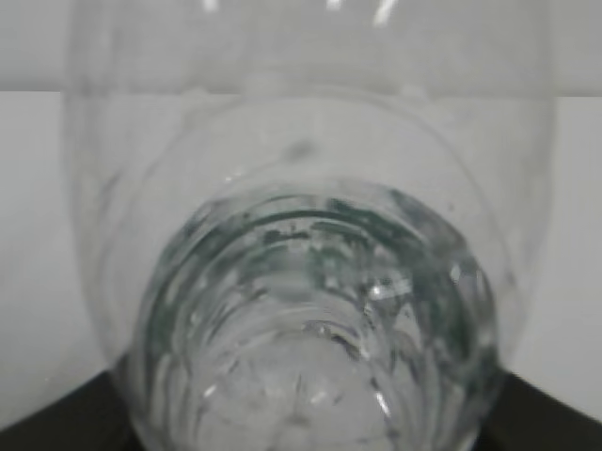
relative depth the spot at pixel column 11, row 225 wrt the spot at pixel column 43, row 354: 10.4 centimeters
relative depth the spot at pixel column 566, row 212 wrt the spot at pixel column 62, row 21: -19.8 centimeters
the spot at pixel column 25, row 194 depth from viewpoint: 41.2 centimeters
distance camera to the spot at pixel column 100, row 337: 27.7 centimeters
